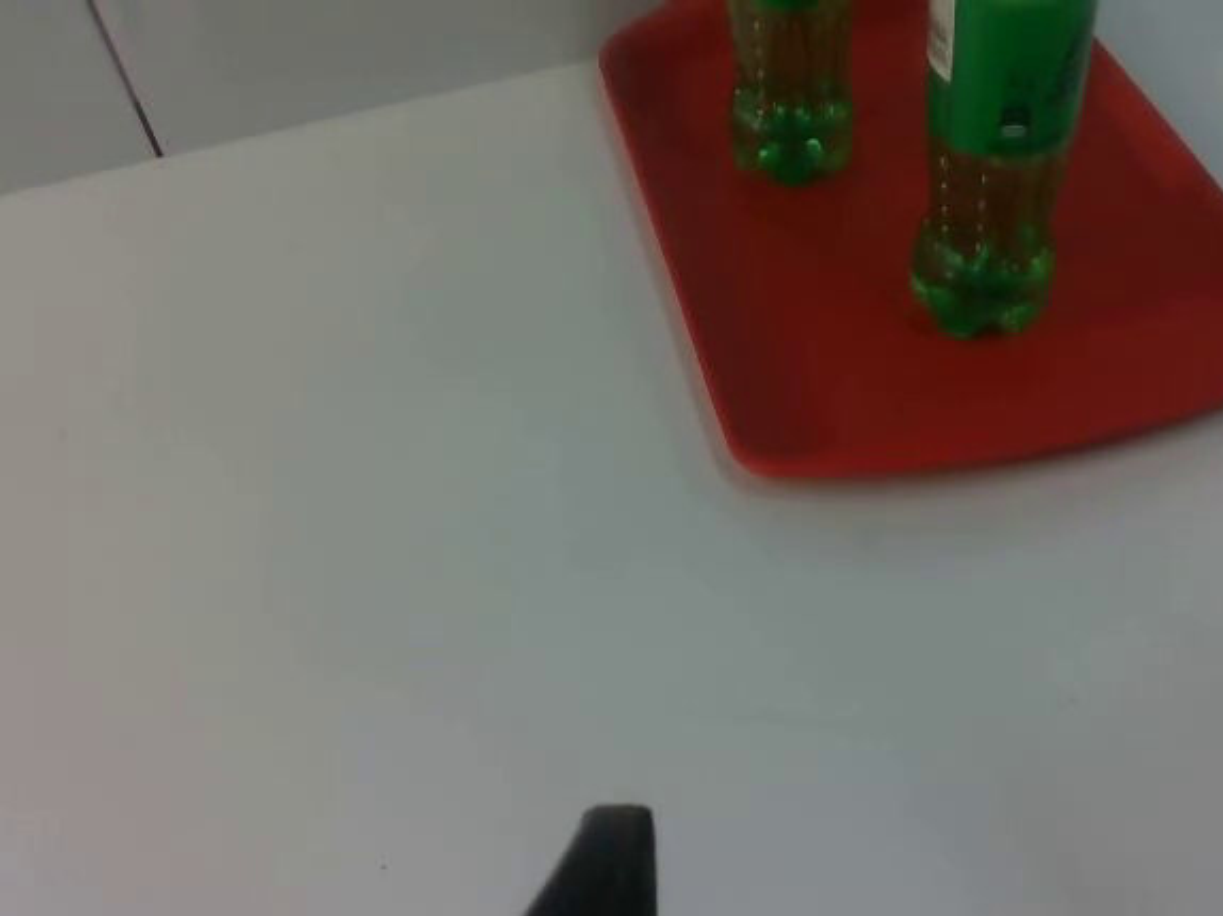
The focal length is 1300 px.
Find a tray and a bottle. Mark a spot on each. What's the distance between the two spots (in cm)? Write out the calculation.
Tray: pixel (1177, 318), depth ≈ 57.2 cm
Bottle: pixel (1006, 58), depth ≈ 46.6 cm
Offset in the image plane ≈ 12.4 cm
Depth offset = 57.2 - 46.6 = 10.6 cm
Straight-line distance = sqrt(offset in the image plane^2 + depth offset^2) = sqrt(12.4^2 + 10.6^2) = 16.3 cm
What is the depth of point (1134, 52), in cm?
71.3
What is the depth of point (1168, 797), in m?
0.430
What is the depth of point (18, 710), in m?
0.484
